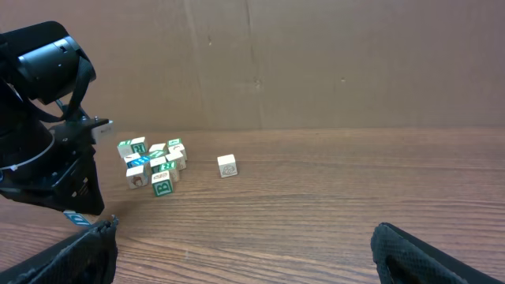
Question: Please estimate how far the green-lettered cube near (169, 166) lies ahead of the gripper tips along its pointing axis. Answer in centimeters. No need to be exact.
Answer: 34 cm.

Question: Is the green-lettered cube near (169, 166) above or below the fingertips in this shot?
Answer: Above.

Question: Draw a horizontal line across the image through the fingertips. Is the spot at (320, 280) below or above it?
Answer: Below.

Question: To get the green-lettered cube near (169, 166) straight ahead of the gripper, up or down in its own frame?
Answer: Down.

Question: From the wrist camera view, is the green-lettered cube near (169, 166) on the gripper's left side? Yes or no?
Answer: Yes.

